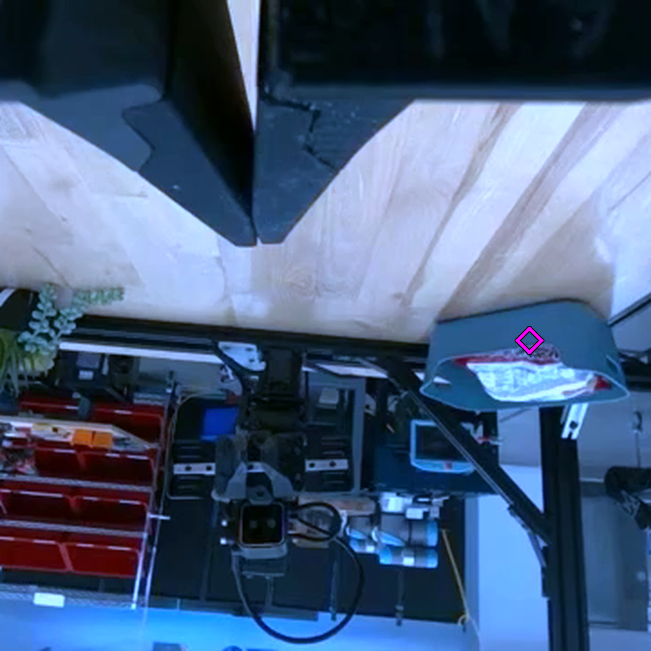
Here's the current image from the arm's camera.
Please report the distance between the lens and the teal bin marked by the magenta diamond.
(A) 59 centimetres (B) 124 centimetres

(A)

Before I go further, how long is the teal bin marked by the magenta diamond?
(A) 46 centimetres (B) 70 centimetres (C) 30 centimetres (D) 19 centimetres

(D)

